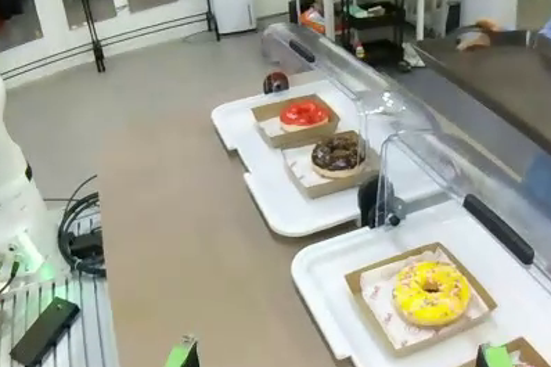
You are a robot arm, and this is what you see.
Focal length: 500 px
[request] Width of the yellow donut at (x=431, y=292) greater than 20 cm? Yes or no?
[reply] no
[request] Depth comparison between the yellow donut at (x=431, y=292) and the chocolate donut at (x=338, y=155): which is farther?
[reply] the chocolate donut
